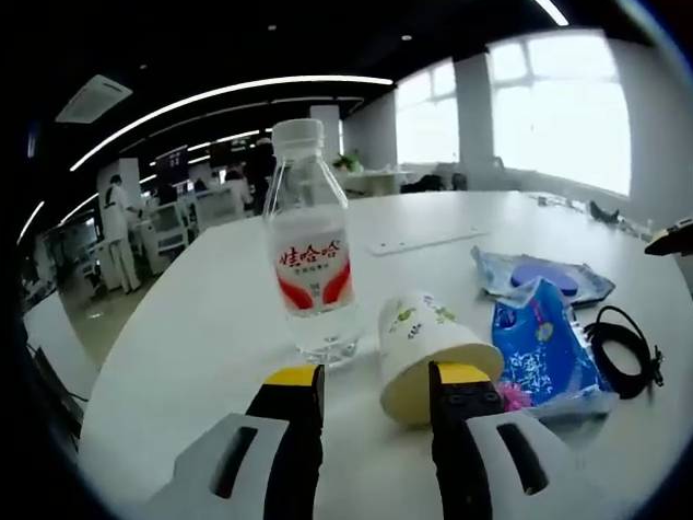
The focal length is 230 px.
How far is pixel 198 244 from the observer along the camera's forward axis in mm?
587

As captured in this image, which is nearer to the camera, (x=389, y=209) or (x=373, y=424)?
(x=373, y=424)

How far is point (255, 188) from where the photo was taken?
7.820 ft

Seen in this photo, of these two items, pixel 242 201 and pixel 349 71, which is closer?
pixel 242 201

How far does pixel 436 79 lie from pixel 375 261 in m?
3.878

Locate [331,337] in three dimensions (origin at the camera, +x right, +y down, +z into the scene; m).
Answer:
(-0.011, 0.053, 0.155)

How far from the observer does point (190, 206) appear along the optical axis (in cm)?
213.4

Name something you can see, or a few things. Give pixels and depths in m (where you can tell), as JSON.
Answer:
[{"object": "clear water bottle", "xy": [314, 260]}, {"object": "white table", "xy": [195, 336], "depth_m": 0.216}, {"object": "clear pack", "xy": [500, 273]}, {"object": "black coiled cable", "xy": [625, 349]}, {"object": "blue snack packet", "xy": [540, 349], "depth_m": 0.127}, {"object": "paper cup", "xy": [425, 349], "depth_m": 0.099}]

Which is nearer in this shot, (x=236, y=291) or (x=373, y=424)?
(x=373, y=424)

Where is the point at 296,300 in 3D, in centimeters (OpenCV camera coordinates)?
(-3.0, 2.4, 13.8)

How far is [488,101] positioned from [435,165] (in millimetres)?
1341

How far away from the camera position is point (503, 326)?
17.0cm

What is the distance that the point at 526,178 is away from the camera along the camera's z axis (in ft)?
6.130

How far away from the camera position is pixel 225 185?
2.093m

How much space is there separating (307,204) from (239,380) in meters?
0.153

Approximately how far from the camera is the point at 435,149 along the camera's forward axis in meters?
3.185

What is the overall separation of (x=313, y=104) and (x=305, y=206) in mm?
6076

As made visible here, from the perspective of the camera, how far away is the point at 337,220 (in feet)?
0.434
